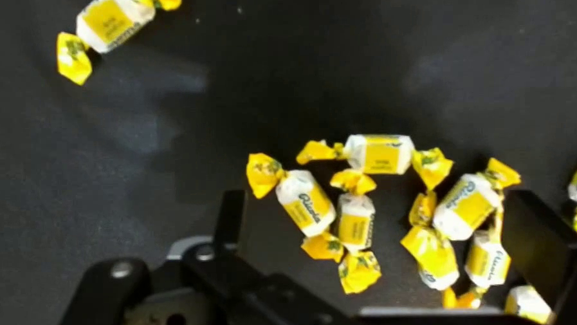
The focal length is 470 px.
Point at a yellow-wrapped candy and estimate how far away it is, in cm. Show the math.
Pixel: (361, 274)
Opposite edges: (355, 252), (363, 290)
Size in pixels = sqrt((363 - 355)^2 + (290 - 252)^2) = 39 px
Real size ≈ 1.6 cm
Depth = focal length * real size / size in pixels = 470 * 1.6 / 39 = 19.3 cm
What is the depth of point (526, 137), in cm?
19.3
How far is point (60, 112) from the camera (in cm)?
18.2
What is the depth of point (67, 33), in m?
0.173
